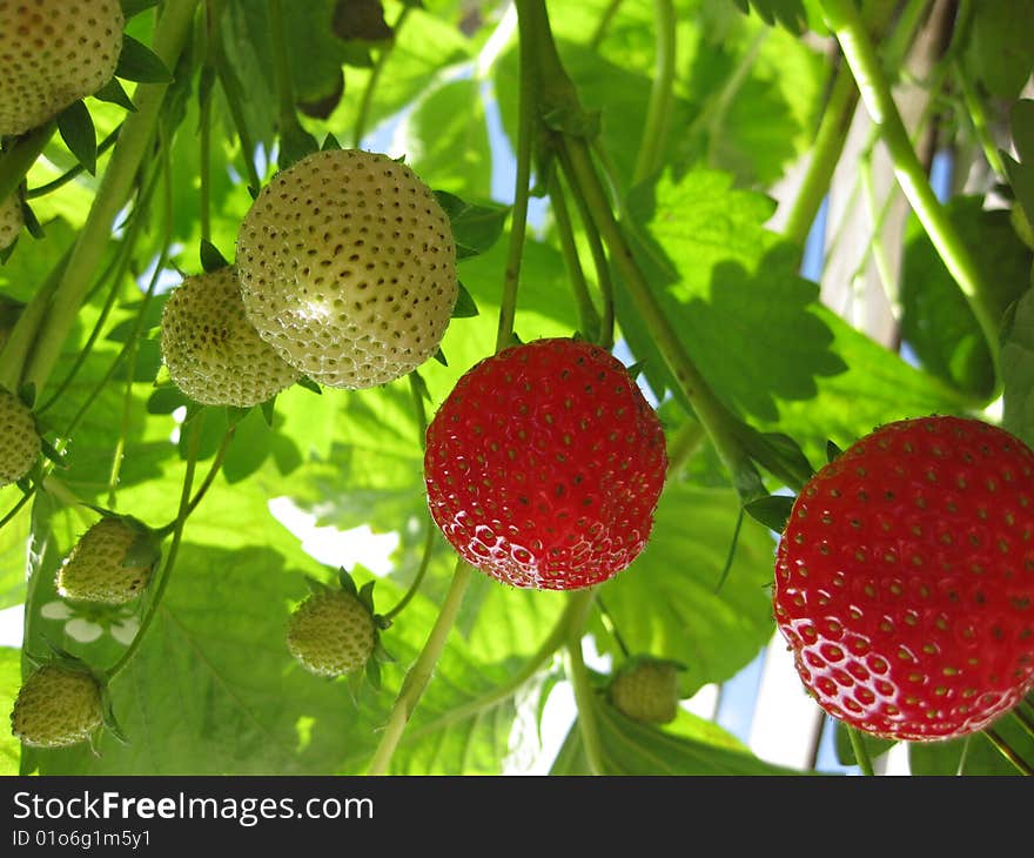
Query: How far from the ripe red strawberry at pixel column 546, row 466 is the green stem at pixel column 659, row 321 in centimeters?
Result: 2.9 centimeters
Query: How far from the green leaf at pixel column 658, row 750 is the green unripe strawberry at pixel column 349, row 267 in centimeters?
Result: 15.5 centimeters
Query: How far from the strawberry stem at pixel column 169, row 557 is the thin stalk at pixel column 140, row 321 in centimeters?
Result: 3.3 centimeters
